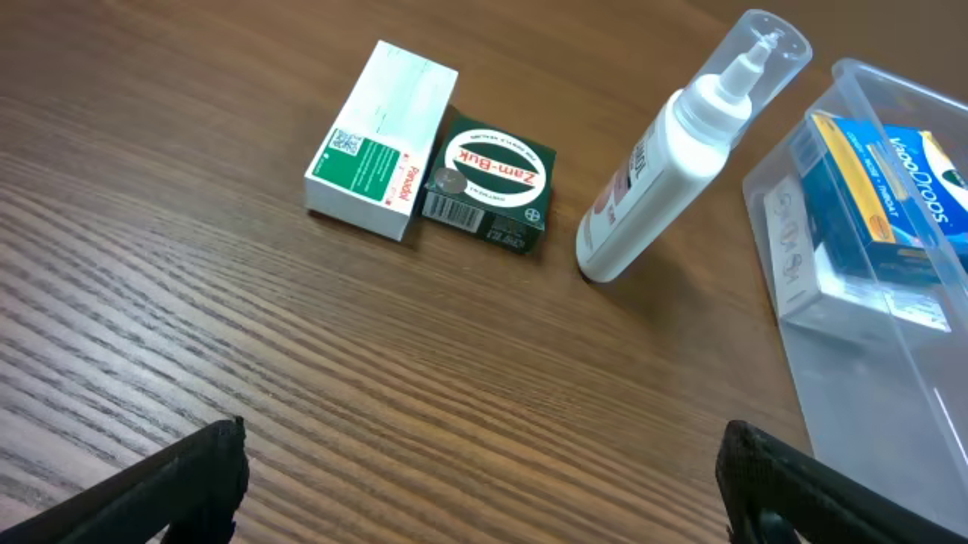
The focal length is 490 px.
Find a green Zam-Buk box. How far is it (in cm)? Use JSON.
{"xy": [489, 182], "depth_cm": 25.7}
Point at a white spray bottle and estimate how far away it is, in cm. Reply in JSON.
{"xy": [681, 153], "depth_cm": 20.0}
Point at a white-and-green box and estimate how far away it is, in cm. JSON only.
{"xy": [368, 166], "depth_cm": 23.6}
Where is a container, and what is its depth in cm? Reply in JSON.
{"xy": [871, 327], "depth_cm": 24.1}
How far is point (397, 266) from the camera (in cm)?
24.2
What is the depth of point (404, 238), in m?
0.25
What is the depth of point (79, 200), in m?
0.21
